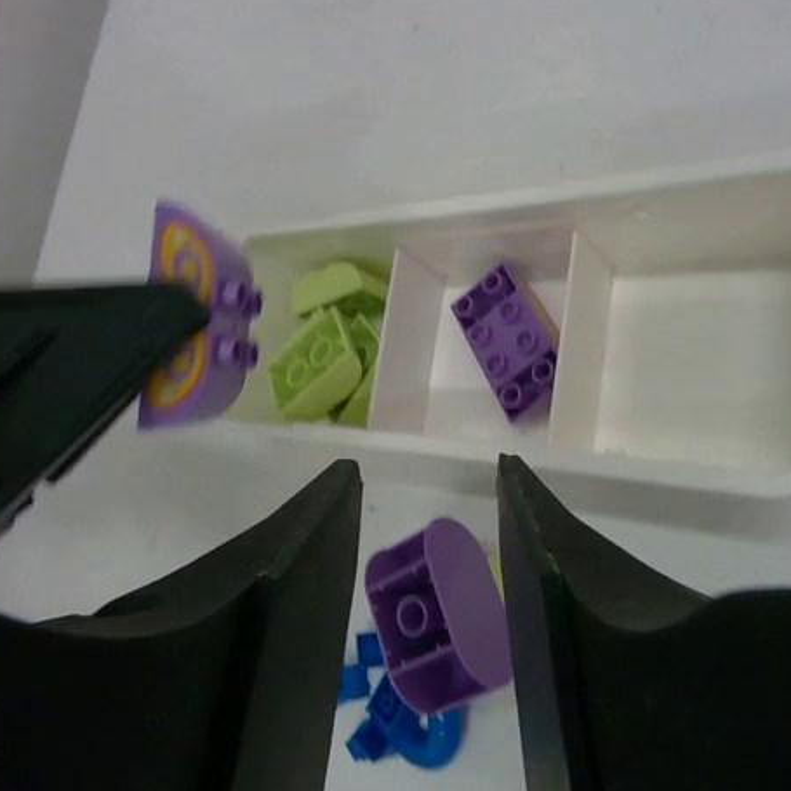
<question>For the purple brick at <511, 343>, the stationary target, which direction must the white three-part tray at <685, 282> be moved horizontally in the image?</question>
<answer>left</answer>
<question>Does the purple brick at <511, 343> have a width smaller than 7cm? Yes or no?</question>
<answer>yes</answer>
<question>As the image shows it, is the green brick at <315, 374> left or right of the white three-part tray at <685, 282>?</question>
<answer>left</answer>
